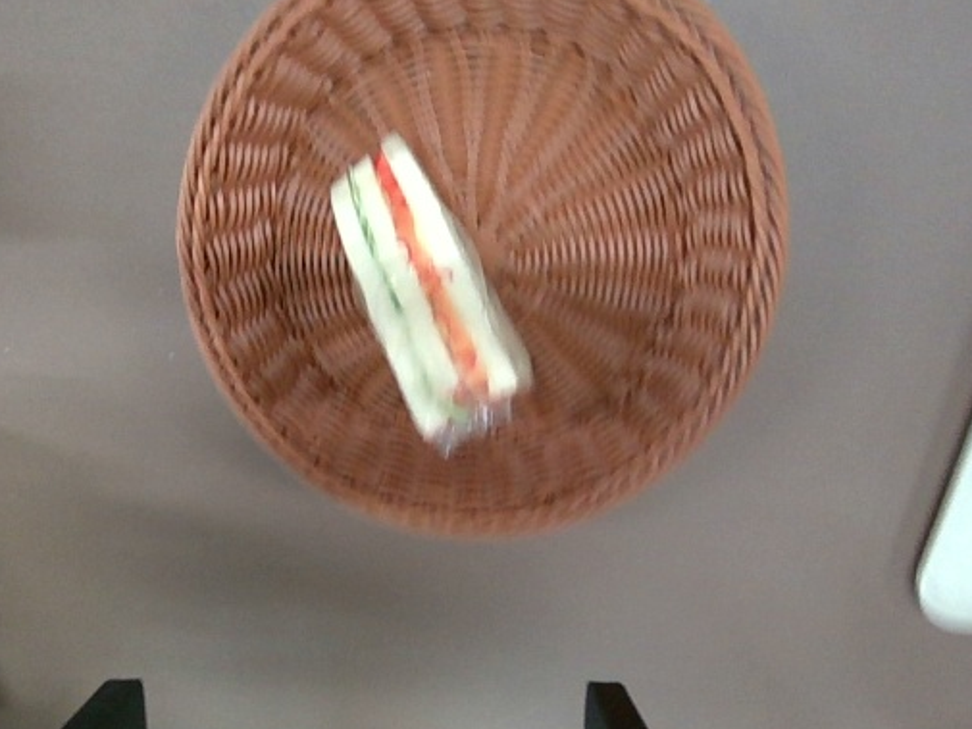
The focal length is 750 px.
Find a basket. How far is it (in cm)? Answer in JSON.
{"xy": [655, 395], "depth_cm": 40.5}
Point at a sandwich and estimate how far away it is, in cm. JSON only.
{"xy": [426, 295], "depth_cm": 32.8}
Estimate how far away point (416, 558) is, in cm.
49.4
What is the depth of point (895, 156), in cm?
37.6
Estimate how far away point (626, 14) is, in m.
0.322
